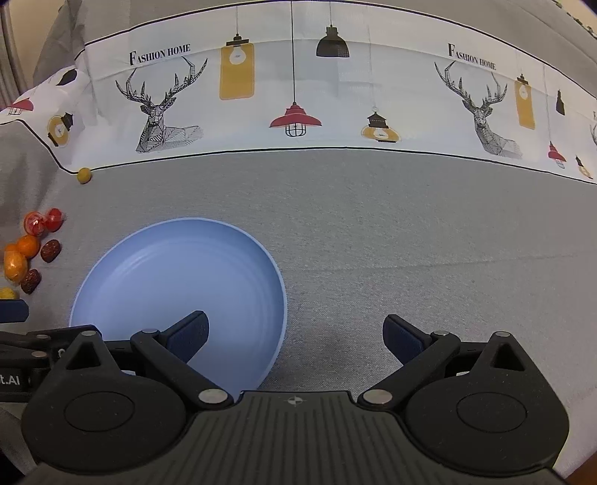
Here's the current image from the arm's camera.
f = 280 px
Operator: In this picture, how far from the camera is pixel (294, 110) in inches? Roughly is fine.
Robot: In camera coordinates, pixel (294, 110) has a depth of 16 in.
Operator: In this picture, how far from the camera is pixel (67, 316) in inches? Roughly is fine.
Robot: In camera coordinates, pixel (67, 316) has a depth of 8 in.
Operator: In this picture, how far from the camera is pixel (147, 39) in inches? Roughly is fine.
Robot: In camera coordinates, pixel (147, 39) has a depth of 14 in.
